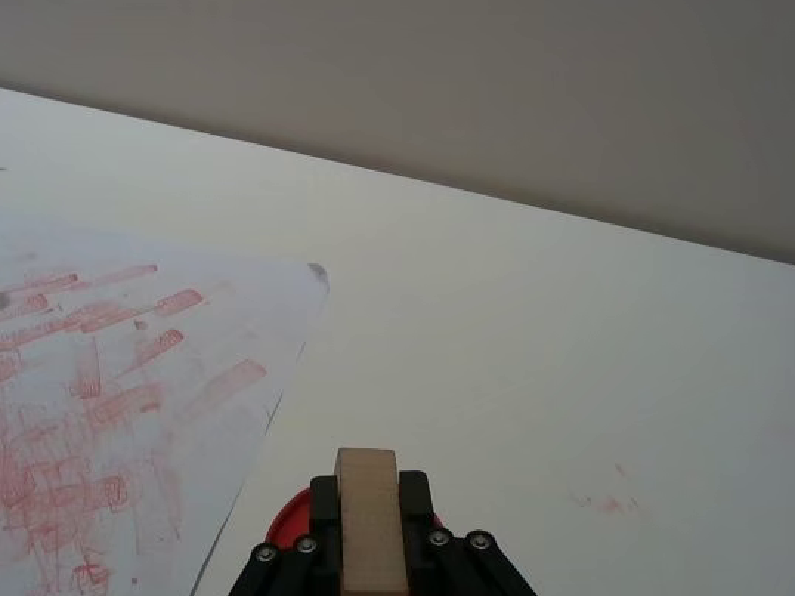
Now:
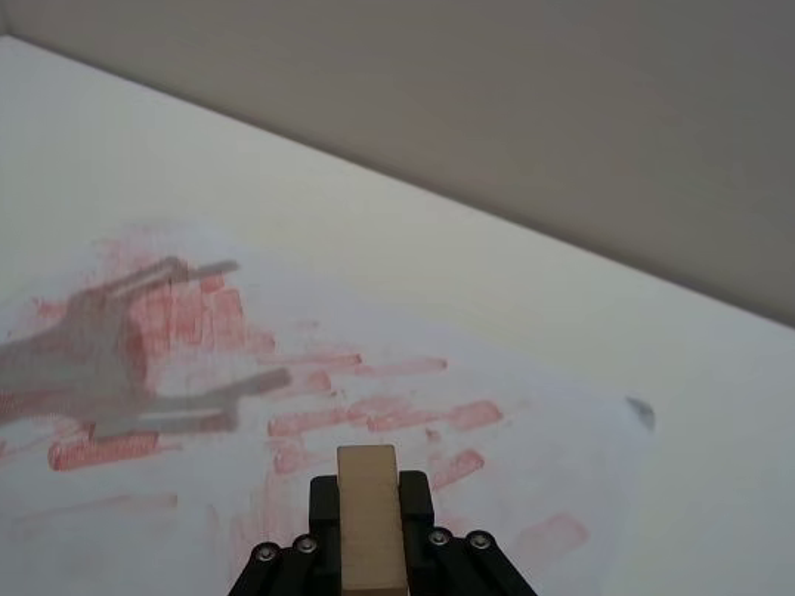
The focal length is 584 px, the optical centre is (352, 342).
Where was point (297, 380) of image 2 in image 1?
[15, 304]
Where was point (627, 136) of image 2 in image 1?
[285, 45]
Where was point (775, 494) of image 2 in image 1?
[418, 313]
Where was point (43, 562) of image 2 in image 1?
out of view
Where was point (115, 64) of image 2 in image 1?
out of view
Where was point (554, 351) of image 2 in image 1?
[253, 239]
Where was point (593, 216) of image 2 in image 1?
[285, 122]
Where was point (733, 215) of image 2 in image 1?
[382, 101]
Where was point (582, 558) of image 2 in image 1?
[262, 389]
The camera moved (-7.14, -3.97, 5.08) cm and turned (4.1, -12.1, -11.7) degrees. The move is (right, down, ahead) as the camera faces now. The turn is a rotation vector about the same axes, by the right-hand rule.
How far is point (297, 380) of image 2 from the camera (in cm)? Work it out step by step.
Match in image 1: (15, 304)
Lens distortion: small
Corrected for the turn = (15, 304) rotated by (-4.1, 12.1, 11.7) degrees = (173, 298)
Disparity in x = 173 - 297 = -124 px
Pixels from centre = 173 - 352 = -179 px
Depth = (focal length × move right - pixels from centre × move ahead) / disparity = (584 × (-7.14) - (-179) × 5.08) / (-124) = (-4169.76 - (-909.32)) / (-124) = -3260.44 / (-124) = 26.3 cm
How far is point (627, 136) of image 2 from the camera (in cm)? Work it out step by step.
Match in image 1: (285, 45)
Lens distortion: small
Corrected for the turn = (285, 45) rotated by (-4.1, 12.1, 11.7) degrees = (464, 99)
Disparity in x = 464 - 627 = -163 px
Pixels from centre = 464 - 352 = 112 px
Depth = (focal length × move right - pixels from centre × move ahead) / disparity = (584 × (-7.14) - 112 × 5.08) / (-163) = (-4169.76 - 568.96) / (-163) = -4738.72 / (-163) = 29.1 cm
